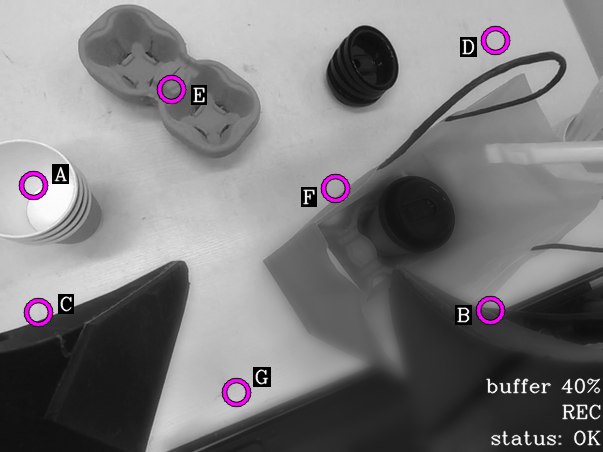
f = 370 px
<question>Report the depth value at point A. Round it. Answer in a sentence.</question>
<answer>From the viewpoint of this photo, point A is 0.39 m away.</answer>
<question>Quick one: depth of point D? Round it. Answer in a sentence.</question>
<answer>The range from the camera to point D is 0.63 m.</answer>
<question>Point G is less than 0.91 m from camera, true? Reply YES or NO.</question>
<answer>YES</answer>
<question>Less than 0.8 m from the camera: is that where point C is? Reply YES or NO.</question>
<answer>YES</answer>
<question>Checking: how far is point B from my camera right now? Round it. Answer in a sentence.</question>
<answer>The z-distance from the camera to point B is 0.54 m.</answer>
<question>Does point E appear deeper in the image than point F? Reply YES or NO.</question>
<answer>NO</answer>
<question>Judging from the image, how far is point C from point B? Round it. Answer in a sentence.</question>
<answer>The real-world distance between point C and point B is approximately 0.59 m.</answer>
